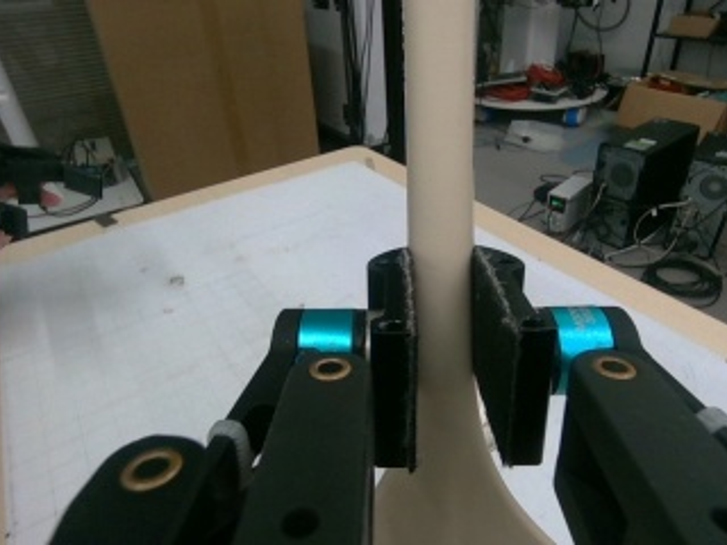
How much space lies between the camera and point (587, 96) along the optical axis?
9.057ft

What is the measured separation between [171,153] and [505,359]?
2185mm

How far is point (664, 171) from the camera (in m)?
1.577

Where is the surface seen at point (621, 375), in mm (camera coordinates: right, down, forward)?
(34, 14, 63)

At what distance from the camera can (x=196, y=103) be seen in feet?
6.539

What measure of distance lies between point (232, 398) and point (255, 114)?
190.9cm

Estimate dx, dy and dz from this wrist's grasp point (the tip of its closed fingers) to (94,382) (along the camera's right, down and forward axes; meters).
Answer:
(-0.245, 0.086, 0.320)

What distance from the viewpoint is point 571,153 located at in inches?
96.28

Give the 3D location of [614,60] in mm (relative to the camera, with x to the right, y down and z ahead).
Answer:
(1533, -1297, 2916)

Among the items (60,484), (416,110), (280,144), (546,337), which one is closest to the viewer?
(546,337)

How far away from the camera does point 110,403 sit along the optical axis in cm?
41.0

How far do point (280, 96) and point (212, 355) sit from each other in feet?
6.179

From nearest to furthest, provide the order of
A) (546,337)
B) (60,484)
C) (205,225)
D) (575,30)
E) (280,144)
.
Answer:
(546,337) → (60,484) → (205,225) → (280,144) → (575,30)

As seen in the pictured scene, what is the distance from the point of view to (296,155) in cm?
227.4

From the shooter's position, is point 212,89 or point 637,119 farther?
point 637,119

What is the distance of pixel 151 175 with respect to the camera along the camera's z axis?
206.3cm

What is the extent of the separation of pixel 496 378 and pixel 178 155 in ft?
7.163

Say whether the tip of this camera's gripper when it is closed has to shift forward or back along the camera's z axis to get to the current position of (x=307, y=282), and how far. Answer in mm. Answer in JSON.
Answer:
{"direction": "forward", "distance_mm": 419}

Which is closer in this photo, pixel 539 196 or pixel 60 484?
pixel 60 484

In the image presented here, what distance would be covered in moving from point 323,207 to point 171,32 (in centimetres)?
154.6

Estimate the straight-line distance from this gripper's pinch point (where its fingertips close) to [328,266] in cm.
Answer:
44.6

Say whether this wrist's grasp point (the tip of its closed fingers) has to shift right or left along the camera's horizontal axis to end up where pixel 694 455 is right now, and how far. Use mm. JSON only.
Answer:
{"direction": "right", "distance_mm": 19}

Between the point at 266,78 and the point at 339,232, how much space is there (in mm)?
1675

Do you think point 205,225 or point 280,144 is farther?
point 280,144

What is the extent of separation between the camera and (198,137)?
205.9cm

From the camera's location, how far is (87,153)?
2306mm

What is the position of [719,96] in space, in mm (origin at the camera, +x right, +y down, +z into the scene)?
(1626, -806, 2156)
